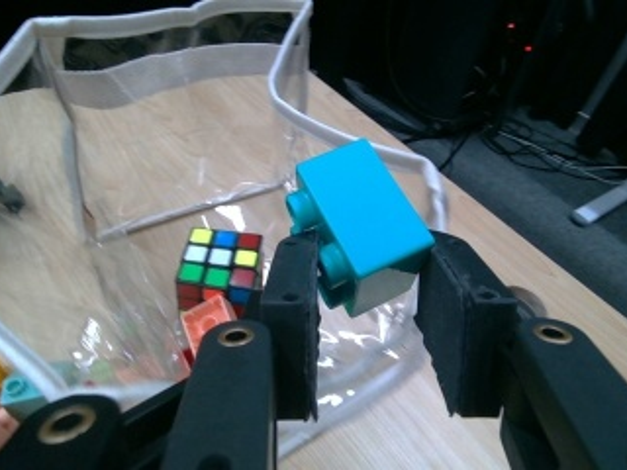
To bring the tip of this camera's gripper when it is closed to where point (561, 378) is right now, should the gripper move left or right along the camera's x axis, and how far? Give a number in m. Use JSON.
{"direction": "right", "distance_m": 0.020}

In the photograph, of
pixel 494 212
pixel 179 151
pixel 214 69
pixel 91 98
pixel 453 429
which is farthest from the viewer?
pixel 494 212

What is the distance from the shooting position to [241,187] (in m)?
0.466

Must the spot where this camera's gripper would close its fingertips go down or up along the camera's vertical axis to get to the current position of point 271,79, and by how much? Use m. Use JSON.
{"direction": "up", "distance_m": 0.096}

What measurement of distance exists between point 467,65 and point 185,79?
59.28 inches

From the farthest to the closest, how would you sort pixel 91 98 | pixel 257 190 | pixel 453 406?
pixel 257 190 → pixel 91 98 → pixel 453 406

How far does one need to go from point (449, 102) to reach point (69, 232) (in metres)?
1.597

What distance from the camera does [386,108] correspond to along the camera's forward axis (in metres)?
1.851

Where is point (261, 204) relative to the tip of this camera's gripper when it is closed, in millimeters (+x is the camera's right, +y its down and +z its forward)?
(-68, -40, 338)

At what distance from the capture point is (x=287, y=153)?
1.692 feet

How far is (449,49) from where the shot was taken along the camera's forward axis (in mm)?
1561

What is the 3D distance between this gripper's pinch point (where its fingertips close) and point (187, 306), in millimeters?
244

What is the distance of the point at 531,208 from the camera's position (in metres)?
1.586

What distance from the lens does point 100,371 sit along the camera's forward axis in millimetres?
311

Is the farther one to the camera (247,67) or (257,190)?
(257,190)

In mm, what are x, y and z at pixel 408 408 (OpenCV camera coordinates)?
(72, 131, 317)

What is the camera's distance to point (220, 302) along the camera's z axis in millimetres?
306

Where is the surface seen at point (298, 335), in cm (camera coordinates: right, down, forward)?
(-0.2, 1.7, 7.3)

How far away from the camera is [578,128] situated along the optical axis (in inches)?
79.91

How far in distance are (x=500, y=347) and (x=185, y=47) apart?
0.989ft

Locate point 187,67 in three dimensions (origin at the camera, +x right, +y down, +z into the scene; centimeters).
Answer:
(-9.2, -12.3, 31.6)

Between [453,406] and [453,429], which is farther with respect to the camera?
[453,429]

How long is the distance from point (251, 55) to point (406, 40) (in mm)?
1487

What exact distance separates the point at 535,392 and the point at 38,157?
0.520 m

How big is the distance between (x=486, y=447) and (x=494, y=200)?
144.1cm

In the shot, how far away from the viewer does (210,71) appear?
12.98 inches

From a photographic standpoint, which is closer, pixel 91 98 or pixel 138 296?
pixel 91 98
